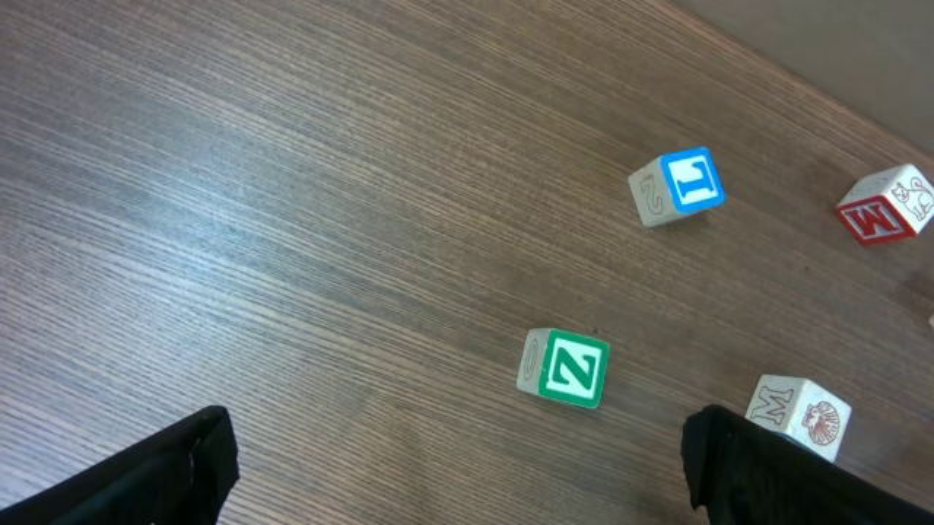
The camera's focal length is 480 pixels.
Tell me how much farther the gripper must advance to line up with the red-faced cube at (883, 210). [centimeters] 18.2
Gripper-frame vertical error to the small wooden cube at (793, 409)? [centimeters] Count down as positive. 9.3
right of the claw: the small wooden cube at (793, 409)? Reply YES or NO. YES.
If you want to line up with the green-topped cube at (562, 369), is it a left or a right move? right
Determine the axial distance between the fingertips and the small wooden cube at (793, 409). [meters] 0.105
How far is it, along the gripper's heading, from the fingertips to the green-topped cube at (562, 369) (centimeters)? 9.7
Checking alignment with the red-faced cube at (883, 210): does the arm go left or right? right
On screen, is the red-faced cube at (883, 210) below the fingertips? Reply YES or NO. NO.
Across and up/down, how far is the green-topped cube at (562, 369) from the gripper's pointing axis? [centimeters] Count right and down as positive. 4.2, 6.2
